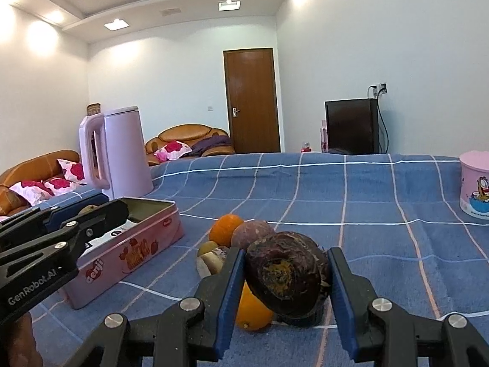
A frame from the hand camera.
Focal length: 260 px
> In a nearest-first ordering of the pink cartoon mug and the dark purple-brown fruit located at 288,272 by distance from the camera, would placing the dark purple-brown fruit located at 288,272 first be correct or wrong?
correct
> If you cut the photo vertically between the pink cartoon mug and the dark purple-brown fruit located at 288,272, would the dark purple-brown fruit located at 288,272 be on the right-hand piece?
no
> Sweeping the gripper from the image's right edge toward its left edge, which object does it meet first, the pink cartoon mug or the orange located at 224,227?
the pink cartoon mug
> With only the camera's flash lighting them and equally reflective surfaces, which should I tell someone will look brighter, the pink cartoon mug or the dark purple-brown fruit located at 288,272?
the dark purple-brown fruit
